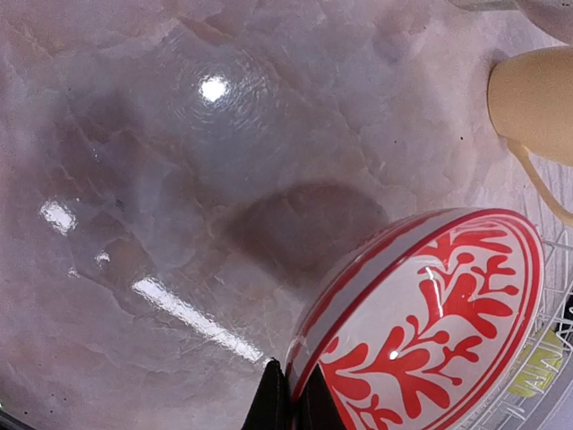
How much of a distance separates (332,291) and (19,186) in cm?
11.8

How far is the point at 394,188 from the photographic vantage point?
16.0 cm

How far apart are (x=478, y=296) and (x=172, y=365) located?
149mm

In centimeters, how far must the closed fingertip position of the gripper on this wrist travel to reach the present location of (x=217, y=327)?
5.9

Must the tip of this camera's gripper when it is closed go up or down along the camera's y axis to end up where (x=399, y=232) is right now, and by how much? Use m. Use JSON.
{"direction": "up", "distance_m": 0.046}

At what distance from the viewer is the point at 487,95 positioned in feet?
0.568

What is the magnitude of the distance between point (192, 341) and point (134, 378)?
0.039m

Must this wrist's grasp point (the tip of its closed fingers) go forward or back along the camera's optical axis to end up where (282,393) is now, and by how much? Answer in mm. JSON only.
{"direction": "back", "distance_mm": 17}

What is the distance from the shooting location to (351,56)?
12.9 centimetres

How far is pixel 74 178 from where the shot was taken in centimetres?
9.9

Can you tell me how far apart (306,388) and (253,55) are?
11.6 centimetres

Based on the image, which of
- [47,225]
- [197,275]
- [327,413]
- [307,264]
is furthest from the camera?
[307,264]

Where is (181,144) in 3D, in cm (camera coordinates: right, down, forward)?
(-4.0, -2.7, 11.3)

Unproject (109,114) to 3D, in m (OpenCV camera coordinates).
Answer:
(-0.064, -0.037, 0.098)

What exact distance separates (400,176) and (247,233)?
8.6 centimetres

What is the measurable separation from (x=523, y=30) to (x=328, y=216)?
0.770 ft

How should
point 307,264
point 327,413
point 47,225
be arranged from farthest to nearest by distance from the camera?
point 307,264 → point 47,225 → point 327,413

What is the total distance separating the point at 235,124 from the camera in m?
0.119

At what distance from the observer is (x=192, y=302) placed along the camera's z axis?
0.133m

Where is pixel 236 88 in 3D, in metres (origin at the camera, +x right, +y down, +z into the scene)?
(-0.019, -0.049, 0.115)

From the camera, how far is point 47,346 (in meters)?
0.109

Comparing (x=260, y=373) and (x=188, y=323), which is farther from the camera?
(x=260, y=373)

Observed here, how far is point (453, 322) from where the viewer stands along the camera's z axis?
12.9 centimetres

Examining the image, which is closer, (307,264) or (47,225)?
(47,225)

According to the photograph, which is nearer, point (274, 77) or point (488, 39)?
point (274, 77)

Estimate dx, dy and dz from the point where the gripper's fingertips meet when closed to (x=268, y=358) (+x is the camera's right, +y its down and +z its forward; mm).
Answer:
(-12, 27, 66)

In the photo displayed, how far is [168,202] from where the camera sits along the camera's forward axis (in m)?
0.117
